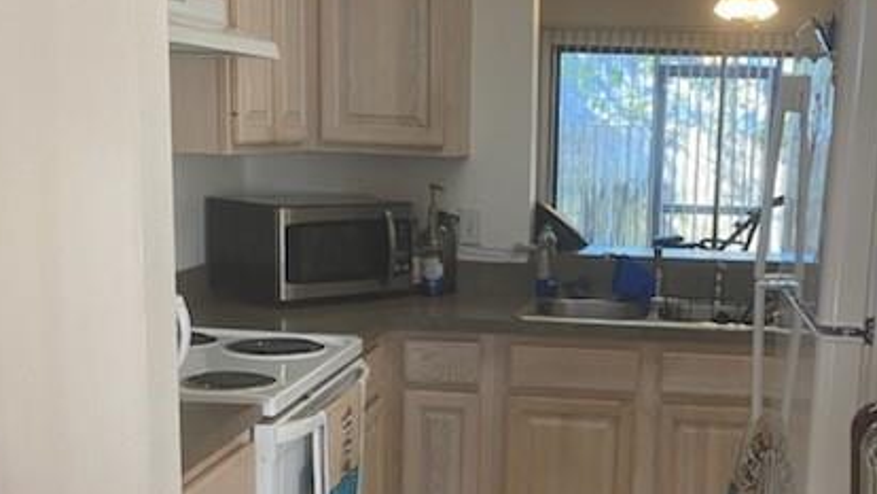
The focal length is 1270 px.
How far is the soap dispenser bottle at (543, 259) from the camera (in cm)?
426.2
